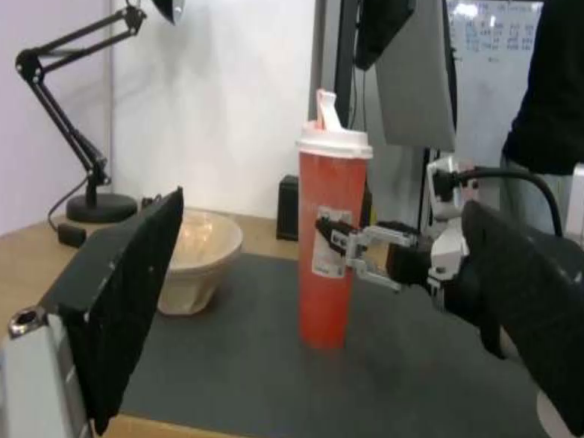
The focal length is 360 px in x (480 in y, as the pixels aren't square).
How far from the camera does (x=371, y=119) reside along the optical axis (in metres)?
3.024

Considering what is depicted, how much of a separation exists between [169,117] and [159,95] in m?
0.051

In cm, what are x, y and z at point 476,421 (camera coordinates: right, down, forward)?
(17.2, 14.2, 33.7)

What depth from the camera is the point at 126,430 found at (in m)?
0.312

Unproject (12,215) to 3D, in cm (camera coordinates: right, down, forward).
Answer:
(-78.2, -0.8, 99.8)

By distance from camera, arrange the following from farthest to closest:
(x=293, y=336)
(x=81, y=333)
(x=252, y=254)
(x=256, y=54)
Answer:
(x=256, y=54) → (x=252, y=254) → (x=293, y=336) → (x=81, y=333)

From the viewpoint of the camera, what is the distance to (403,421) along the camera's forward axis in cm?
32.9

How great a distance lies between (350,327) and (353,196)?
14.9 centimetres

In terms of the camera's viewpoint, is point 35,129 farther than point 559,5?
No

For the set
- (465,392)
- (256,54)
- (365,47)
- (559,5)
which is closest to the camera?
(465,392)

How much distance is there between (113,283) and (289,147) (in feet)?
2.823

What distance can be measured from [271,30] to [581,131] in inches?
40.55

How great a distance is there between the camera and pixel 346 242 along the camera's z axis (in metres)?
0.370

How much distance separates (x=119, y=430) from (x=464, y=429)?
0.306 meters

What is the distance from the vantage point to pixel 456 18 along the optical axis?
262.6cm

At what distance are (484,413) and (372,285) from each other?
26.5 cm

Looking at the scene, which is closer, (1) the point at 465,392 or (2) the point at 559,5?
(1) the point at 465,392

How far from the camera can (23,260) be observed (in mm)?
569

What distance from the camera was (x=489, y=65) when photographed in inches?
104.38

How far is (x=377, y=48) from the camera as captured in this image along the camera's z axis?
106.5 cm

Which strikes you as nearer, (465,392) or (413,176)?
(465,392)

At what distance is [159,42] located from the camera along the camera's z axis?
936mm

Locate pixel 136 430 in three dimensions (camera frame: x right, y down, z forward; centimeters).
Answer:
(-13.4, 13.7, 31.1)
